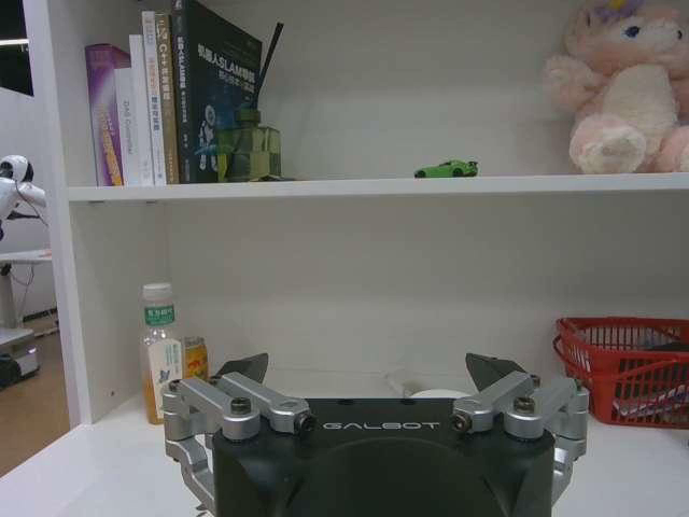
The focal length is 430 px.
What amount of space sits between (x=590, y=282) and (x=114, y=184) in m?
0.79

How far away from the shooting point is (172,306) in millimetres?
631

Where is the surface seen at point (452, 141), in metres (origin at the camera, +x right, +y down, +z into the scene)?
(0.184, -0.212, 0.726)

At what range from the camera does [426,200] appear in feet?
2.44

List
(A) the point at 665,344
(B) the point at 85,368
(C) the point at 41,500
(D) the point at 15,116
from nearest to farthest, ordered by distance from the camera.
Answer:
1. (C) the point at 41,500
2. (B) the point at 85,368
3. (A) the point at 665,344
4. (D) the point at 15,116

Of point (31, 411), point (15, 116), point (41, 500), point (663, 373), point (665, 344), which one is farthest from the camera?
point (15, 116)

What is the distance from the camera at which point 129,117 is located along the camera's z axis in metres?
0.61

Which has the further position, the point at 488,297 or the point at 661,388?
the point at 488,297

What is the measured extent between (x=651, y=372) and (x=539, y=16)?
0.57 m

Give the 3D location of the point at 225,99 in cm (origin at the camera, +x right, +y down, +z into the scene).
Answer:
(-19.0, -26.2, 66.7)

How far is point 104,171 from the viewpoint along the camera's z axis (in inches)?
24.74

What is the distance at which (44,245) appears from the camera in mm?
4062

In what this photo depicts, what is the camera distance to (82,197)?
22.67 inches

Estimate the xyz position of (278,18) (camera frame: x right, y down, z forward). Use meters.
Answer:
(-0.118, -0.431, 0.735)

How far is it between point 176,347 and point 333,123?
0.46m

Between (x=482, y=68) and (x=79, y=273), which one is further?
(x=482, y=68)

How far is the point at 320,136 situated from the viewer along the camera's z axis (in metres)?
0.76

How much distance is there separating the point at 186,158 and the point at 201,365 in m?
0.34

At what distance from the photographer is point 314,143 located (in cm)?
75.9

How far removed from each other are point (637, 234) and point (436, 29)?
0.48 meters

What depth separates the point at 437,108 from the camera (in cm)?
72.1

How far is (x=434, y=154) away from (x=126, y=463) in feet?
2.11

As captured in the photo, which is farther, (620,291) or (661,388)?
(620,291)
